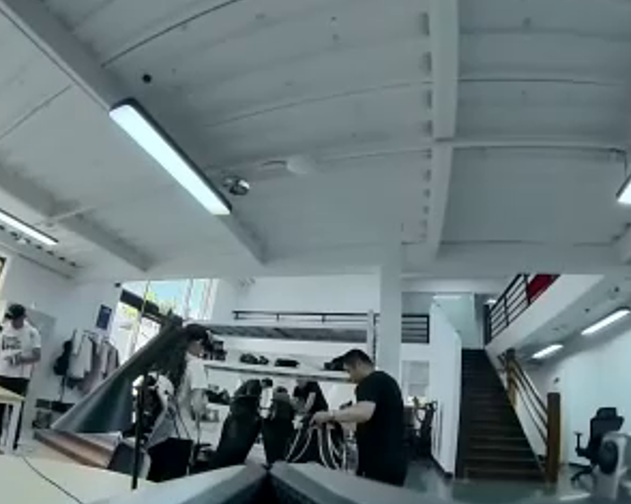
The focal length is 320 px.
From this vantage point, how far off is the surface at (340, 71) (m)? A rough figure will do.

1.5 m

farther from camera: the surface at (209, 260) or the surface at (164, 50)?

the surface at (209, 260)

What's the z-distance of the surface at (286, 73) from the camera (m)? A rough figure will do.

1.5 m

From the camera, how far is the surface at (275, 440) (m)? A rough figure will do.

1.7 m

